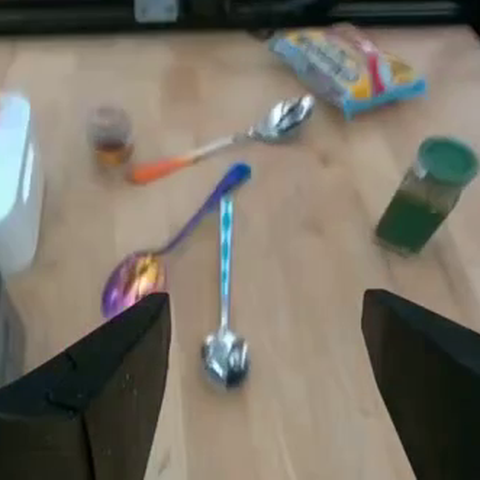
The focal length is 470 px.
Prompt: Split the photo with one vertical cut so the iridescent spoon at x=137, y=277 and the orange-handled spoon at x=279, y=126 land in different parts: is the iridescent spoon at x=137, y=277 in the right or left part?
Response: left

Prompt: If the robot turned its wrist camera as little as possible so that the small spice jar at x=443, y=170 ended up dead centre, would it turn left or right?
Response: right

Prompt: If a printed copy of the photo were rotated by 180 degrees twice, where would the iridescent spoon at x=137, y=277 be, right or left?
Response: left

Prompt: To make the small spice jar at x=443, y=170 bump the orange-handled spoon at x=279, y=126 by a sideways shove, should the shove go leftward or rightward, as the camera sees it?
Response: leftward

